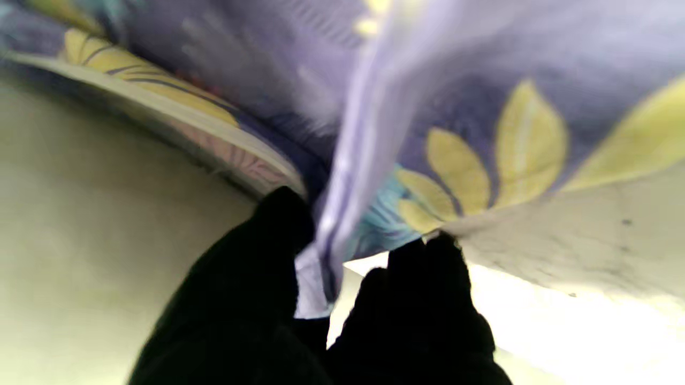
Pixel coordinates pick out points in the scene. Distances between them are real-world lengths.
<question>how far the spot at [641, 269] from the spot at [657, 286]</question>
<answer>~1.0 centimeters</answer>
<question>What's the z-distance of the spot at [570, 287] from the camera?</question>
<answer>~11.4 centimeters</answer>
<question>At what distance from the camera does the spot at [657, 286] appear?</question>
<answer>~8.3 centimeters</answer>
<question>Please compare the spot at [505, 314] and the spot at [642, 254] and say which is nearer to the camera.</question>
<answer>the spot at [642, 254]</answer>
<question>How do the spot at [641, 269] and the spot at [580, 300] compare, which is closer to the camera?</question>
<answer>the spot at [641, 269]</answer>
